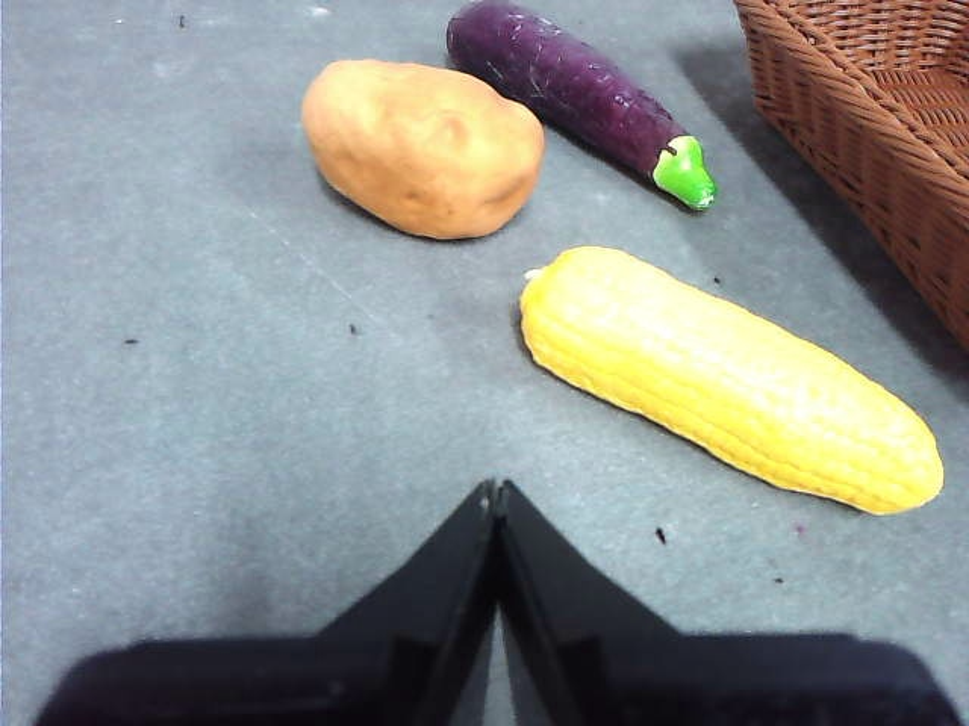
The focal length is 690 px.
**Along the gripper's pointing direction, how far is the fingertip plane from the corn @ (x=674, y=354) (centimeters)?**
7.5 cm

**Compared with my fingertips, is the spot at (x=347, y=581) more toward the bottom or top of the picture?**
bottom

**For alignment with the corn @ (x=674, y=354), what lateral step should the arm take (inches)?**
right by 2.1 in

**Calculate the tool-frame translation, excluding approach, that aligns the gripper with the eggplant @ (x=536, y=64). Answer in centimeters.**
right by 1.9 cm / up by 9.1 cm

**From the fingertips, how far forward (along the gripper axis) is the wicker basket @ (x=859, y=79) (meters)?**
0.181 m

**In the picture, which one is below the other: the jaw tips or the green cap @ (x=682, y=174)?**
the jaw tips

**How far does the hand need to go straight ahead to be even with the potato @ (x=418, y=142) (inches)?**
5.5 in

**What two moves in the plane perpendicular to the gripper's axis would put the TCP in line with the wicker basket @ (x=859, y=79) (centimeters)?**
right by 14.4 cm / up by 8.2 cm

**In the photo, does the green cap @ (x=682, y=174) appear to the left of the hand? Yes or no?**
no

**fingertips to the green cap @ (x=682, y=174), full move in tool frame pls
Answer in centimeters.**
right by 8.1 cm / up by 4.4 cm / forward by 19.6 cm

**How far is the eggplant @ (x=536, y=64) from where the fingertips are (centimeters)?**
26.2 cm

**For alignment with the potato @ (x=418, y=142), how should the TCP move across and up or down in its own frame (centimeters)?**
left by 2.7 cm / up by 6.0 cm

